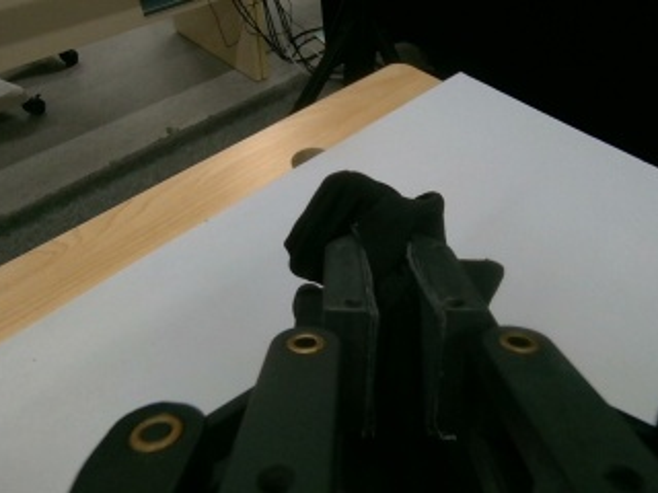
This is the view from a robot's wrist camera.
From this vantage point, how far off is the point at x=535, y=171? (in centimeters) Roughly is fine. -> 47 centimeters
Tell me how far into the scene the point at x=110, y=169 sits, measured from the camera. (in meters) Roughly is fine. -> 1.37 meters
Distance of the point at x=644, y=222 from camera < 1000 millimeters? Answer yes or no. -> yes
